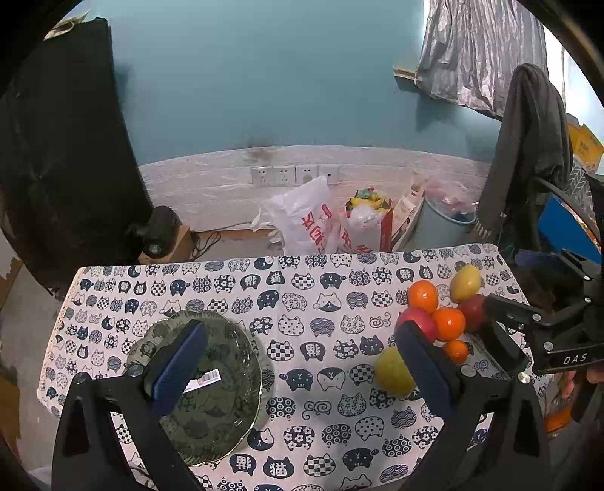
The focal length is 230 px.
How much distance separates the camera from the surface at (228,338) in centimetres? Number only.
33.0
Roughly how far is the surface at (275,308) from the surface at (372,189) in the actual scene in centimetres? Number only.
67.9
closest to cam between the surface at (467,162) and the surface at (114,161)?
surface at (114,161)
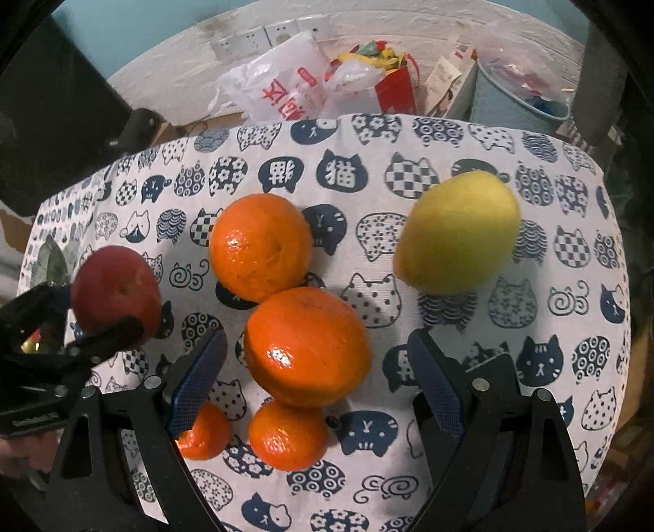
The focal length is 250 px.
How much distance separates the camera from the surface at (386,409) in centimetres? Number only.
13.7
Roughly how far is the surface at (242,241) from the surface at (298,108) in the actual scene in centimetres? Number only.
53.8
closest to cam between the surface at (298,108) and the surface at (274,182)?
surface at (274,182)
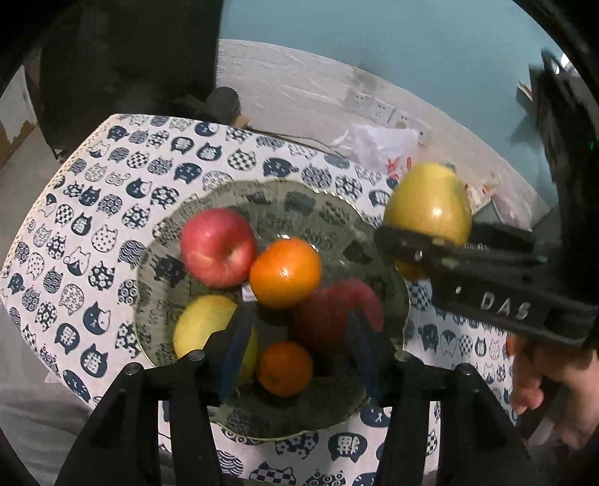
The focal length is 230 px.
How much distance separates the camera from the surface at (293,64) in centimetres? Number only.
58.1
Roughly how far is the surface at (187,323) from the surface at (293,64) in the actual scene in centimetres? Number only.
81.4
closest to cam between the surface at (364,260) and the surface at (187,323)?
surface at (187,323)
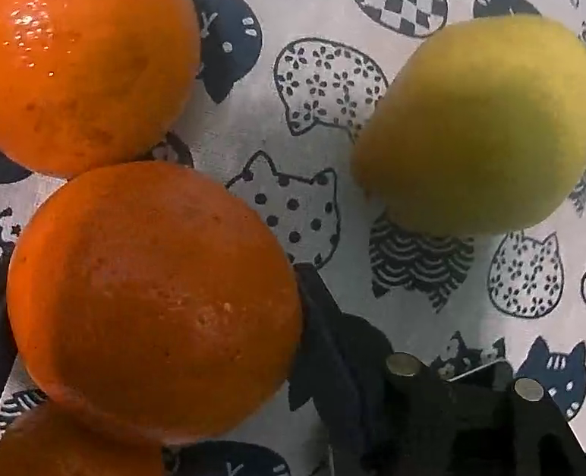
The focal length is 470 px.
How much distance separates the camera from the surface at (60,100) in centimetres? Number only.
8.4
Roughly how far is the surface at (356,98) from the surface at (108,452) in the actual scene in centimetres? Number only.
12.9
closest to cam between the surface at (356,98) and the surface at (206,390)?
surface at (206,390)
